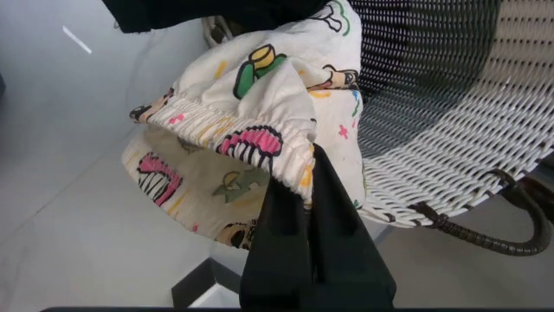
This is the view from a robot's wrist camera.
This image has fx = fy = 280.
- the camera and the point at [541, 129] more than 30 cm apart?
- yes
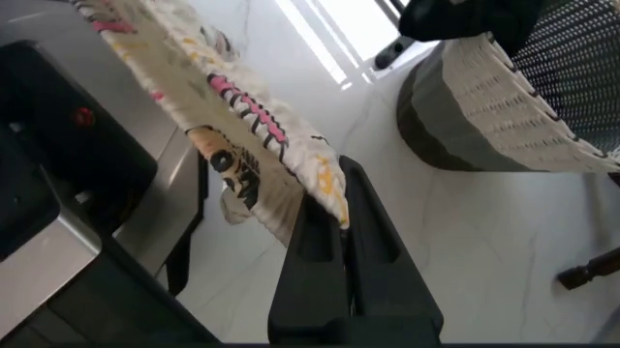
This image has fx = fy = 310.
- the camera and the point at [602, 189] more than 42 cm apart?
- yes
